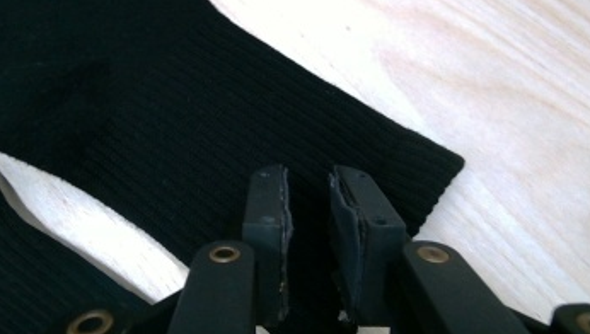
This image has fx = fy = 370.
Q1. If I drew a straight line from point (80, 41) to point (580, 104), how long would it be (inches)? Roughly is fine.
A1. around 6 in

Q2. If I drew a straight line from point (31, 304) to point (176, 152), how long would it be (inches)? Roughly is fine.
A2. around 2 in

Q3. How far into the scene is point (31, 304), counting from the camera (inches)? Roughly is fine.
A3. around 4 in

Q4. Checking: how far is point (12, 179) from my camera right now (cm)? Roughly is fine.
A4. around 11 cm

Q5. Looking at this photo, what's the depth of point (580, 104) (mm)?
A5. around 125 mm

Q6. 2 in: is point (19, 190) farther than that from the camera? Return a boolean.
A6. true

